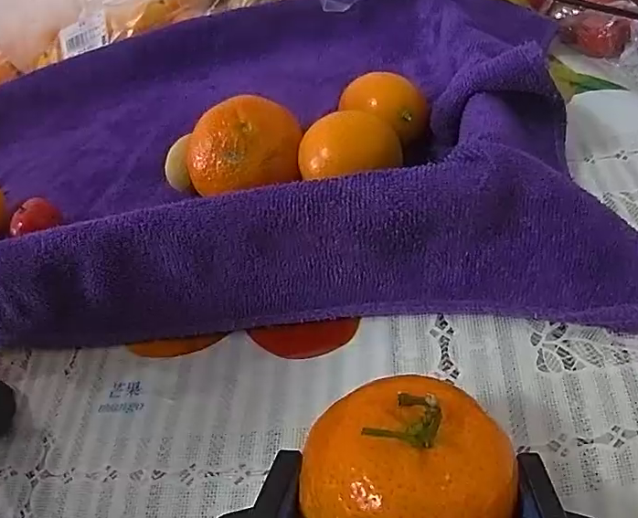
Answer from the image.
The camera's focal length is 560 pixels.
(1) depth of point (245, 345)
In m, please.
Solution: Somewhere near 0.167 m.
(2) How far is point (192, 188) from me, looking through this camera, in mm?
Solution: The camera is 221 mm from point (192, 188).
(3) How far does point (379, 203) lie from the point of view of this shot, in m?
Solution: It's 0.146 m away.
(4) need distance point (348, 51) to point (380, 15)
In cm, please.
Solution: Best guess: 2.8 cm.
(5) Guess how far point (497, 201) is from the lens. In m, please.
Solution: 0.140 m from the camera.
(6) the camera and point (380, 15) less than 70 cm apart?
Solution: Yes.
